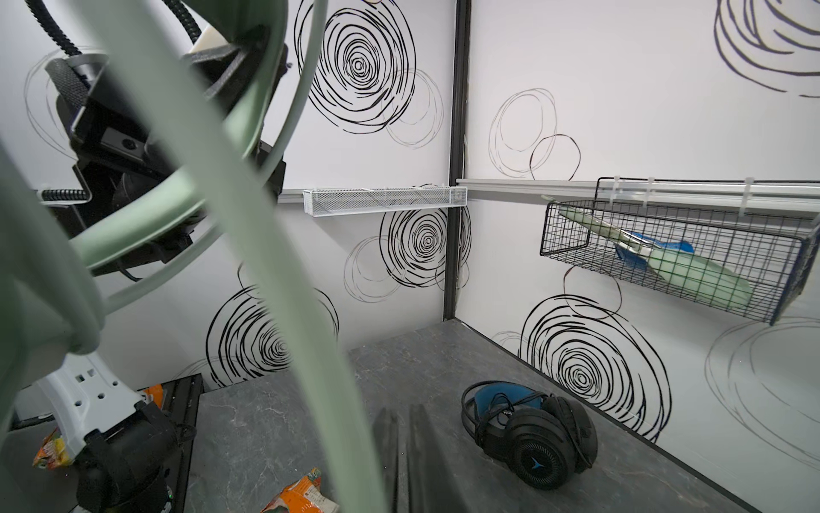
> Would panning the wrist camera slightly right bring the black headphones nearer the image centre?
yes
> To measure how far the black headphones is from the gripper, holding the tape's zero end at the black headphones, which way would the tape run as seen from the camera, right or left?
left
